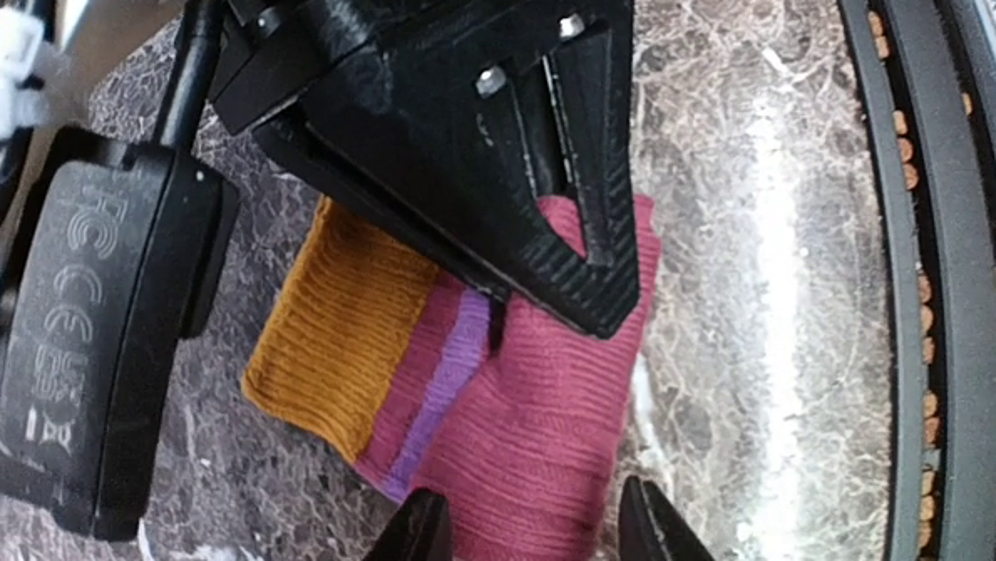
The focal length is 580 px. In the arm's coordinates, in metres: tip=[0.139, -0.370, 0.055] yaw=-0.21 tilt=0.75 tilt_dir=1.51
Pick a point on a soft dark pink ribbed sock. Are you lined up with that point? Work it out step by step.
Soft dark pink ribbed sock: at (523, 454)
Going straight down, the gripper lands at: (542, 492)
Gap right in the picture: about -0.004 m
Gap up in the picture: about 0.007 m
Picture right, in the arm's axes = (cos(yaw), sin(yaw)) = (cos(-0.21), sin(-0.21)) = (0.978, -0.208)
Picture up, in the arm's axes = (-sin(yaw), cos(yaw)) = (0.208, 0.978)
Move = gap right * picture right + gap up * picture up = -0.004 * (0.978, -0.208) + 0.007 * (0.208, 0.978) = (-0.002, 0.008) m
New position = tip + move = (0.139, -0.370) + (-0.002, 0.008) = (0.137, -0.362) m
Distance to move = sqrt((-0.002)^2 + 0.008^2) = 0.008 m
Lined up (within 0.02 m)? 0.008 < 0.02, so yes
